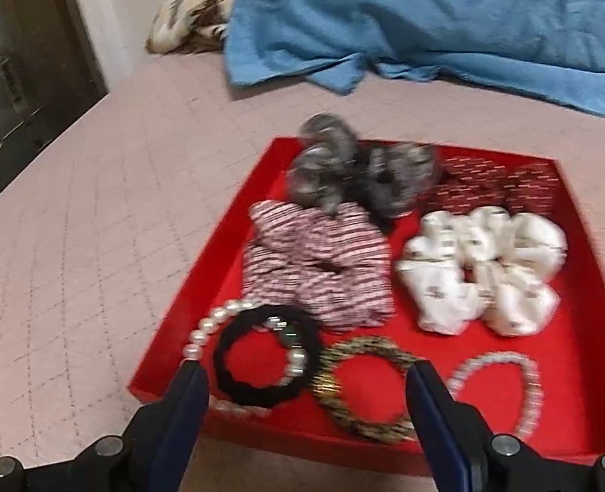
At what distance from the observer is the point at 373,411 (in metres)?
0.170

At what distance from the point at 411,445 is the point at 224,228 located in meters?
0.166

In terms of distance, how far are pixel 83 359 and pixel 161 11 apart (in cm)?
77.9

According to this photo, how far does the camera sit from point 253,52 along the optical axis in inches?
21.07

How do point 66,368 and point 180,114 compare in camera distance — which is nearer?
point 66,368

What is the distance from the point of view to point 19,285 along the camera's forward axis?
0.284m

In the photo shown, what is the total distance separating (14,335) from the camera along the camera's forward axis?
0.240 m

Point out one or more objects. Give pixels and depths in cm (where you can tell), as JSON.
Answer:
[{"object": "red tray", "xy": [591, 298], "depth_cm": 18.0}, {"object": "striped scrunchie", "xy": [320, 267], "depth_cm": 21.8}, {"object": "clear bead bracelet", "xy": [498, 388]}, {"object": "pink quilt", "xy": [58, 286], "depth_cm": 27.4}, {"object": "white scrunchie", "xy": [485, 273], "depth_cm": 19.5}, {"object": "grey scrunchie", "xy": [345, 171], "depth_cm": 24.8}]

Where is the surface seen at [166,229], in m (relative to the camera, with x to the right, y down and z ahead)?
(-0.110, -0.014, 0.305)

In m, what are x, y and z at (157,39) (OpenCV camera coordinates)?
(-0.302, -0.434, 0.697)

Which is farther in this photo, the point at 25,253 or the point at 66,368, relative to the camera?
the point at 25,253

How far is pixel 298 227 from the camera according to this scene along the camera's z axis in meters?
0.216

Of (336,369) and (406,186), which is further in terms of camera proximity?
(406,186)

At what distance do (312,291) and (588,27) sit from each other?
0.534 m

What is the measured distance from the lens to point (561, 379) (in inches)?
6.50

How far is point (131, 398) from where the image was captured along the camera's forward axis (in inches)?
7.58

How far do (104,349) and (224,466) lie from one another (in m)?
0.114

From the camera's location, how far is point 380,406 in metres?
0.172
